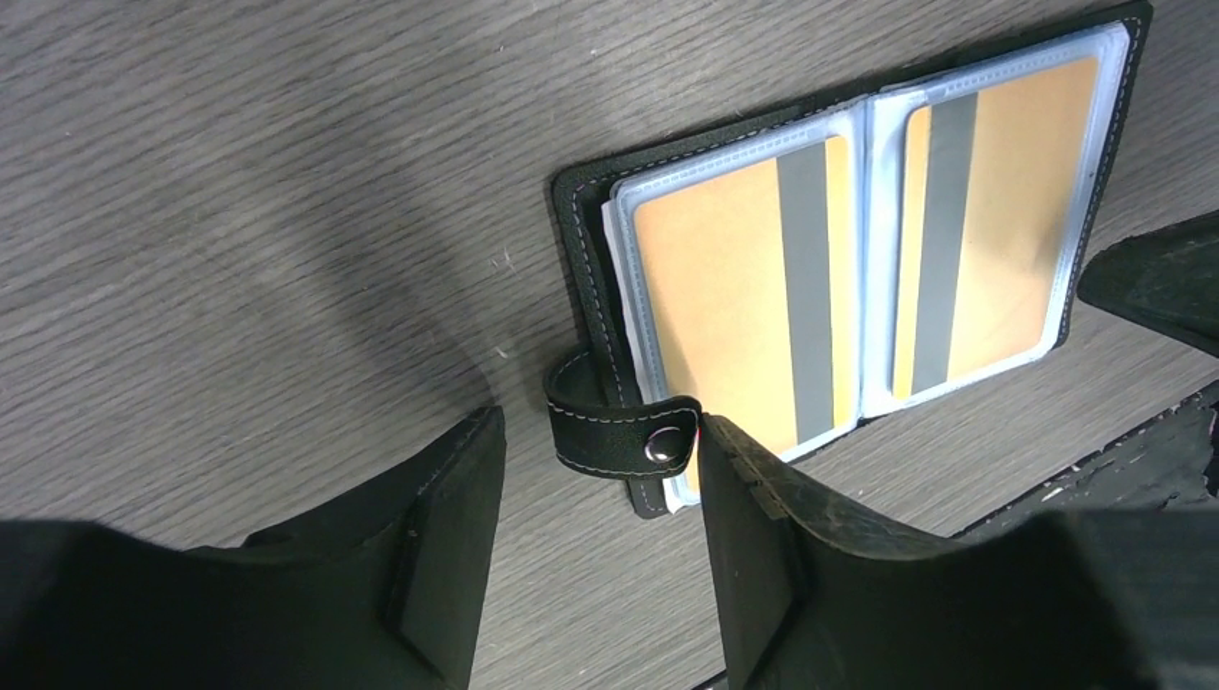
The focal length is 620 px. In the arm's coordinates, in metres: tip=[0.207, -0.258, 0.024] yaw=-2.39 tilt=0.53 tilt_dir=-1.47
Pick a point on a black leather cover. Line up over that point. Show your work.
Black leather cover: at (603, 420)
Where the gripper would land: (595, 422)
Offset right in the image ≈ -0.002 m
Offset up in the image ≈ 0.007 m
Image right, in the arm's axes = (cos(yaw), sin(yaw)) = (cos(-2.39), sin(-2.39)) = (-0.731, -0.683)
Image up, in the arm's axes = (-sin(yaw), cos(yaw)) = (0.683, -0.731)
Move = offset right · image right + offset up · image up = -0.002 · (-0.731, -0.683) + 0.007 · (0.683, -0.731) = (0.006, -0.004) m
Target = tip + move = (0.207, -0.258) + (0.006, -0.004) = (0.213, -0.262) m
Length of the move = √(0.006² + (-0.004)²) = 0.007 m
Lined up to begin with (within 0.02 m)? 0.007 < 0.02, so yes
